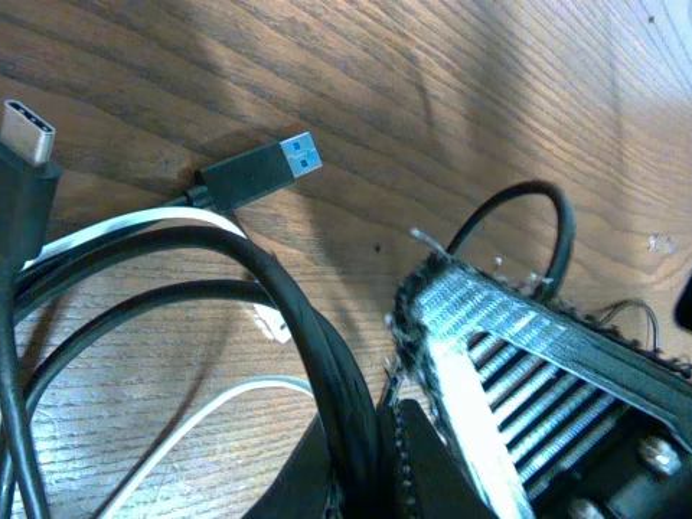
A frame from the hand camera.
Of the blue USB-A plug at column 261, row 165 and the spot at column 622, row 469, which sits deeper in the scene? Format: JSON
Answer: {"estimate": "blue USB-A plug at column 261, row 165"}
Give the 3D distance separating the blue USB-A plug at column 261, row 165 and the spot at column 327, row 394. Give it in cm. No need to be exact. Format: JSON
Answer: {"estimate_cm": 9}
What distance separates the spot at column 622, row 469 from the spot at column 611, row 126? Give it in cm. No need to be exact. Format: JSON
Answer: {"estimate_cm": 30}
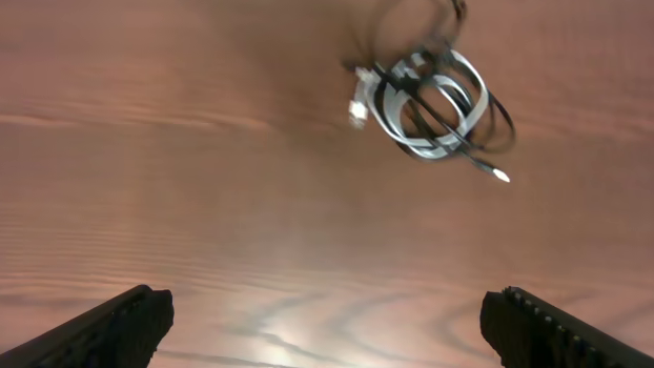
Give the 3D distance separating the spot at column 551, row 178 and the spot at column 458, row 129. Give it in cm. No need to be exact. Format: JSON
Answer: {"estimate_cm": 12}
What distance separates the spot at column 178, row 226 from the spot at column 190, row 324? Give it in cm. No need to be exact. Format: JSON
Answer: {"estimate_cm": 11}
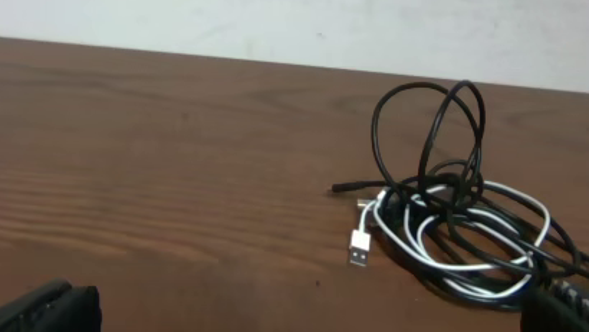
Give the 3D distance separating the spot at column 272, row 204 and the white plug at column 362, row 249. Give it in cm. No need to be exact. Format: JSON
Answer: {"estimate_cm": 8}
What distance separates the spot at column 325, row 269 from the spot at column 397, row 102? Give it in cm. No need to be exact. Format: JSON
Answer: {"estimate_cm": 27}
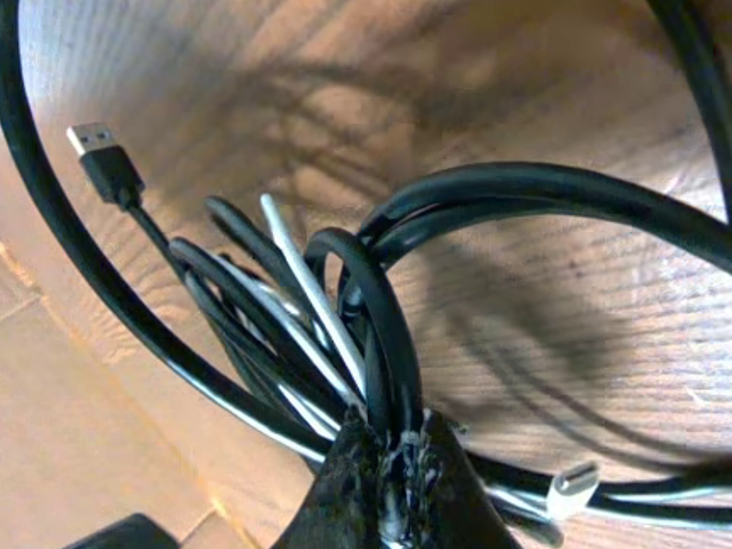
Give the 3D distance separating the spot at column 48, row 388 and the black USB plug at column 102, row 155. Give it in cm. No need to be exact. Format: JSON
Answer: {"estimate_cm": 67}
What distance separates the spot at column 183, row 65 from the spot at column 409, row 27? Give it in cm. No need to be exact. Format: JSON
Answer: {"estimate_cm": 9}
